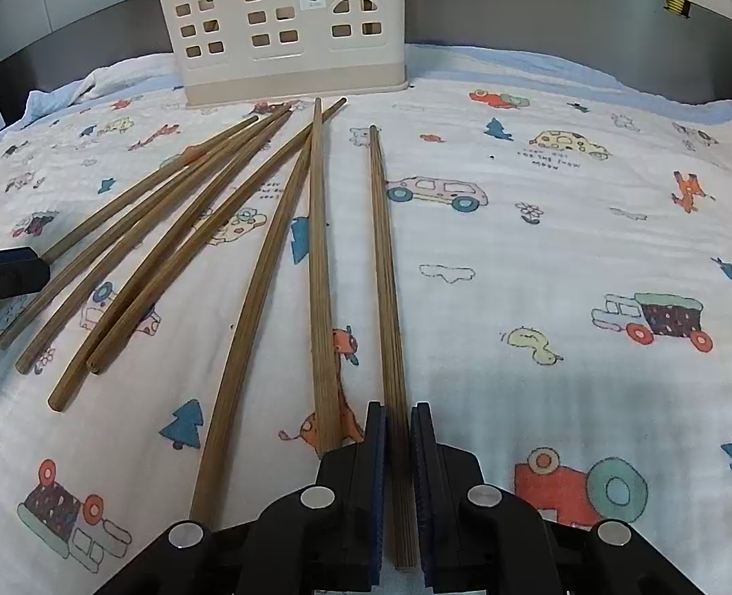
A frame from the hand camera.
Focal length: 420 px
Estimate how far from the lens the printed cloth at pixel (633, 227) is. Measure in centimeters. Roughly is fine. Close to 18 cm.
Let me know the depth of the holder at pixel (283, 27). Measure in centimeters. Roughly is fine. Somewhere near 26 cm.
From the camera, how far is the point at (656, 395)? Measure in centimeters. Roughly is fine. About 12 cm.
How far from the camera would you say the point at (112, 232) is? Measure in centimeters. Roughly is fine. 21 cm, roughly.
